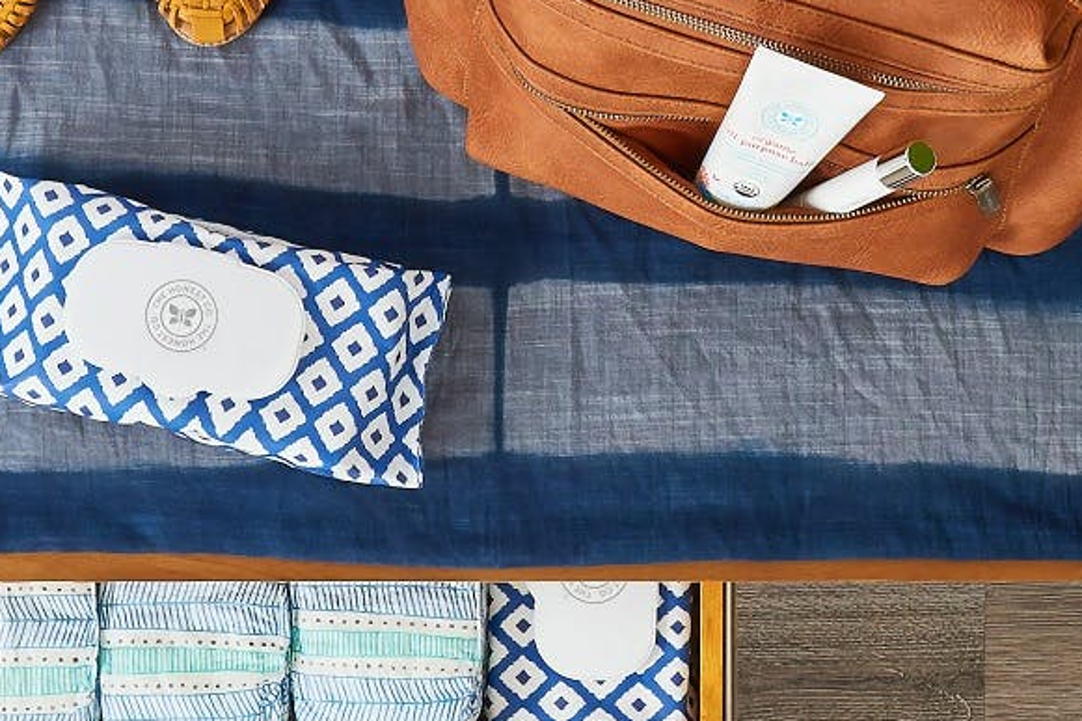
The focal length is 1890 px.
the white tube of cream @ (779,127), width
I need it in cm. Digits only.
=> 4.6
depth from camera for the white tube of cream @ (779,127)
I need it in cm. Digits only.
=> 78.8
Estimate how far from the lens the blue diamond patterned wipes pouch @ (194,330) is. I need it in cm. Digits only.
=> 86.8
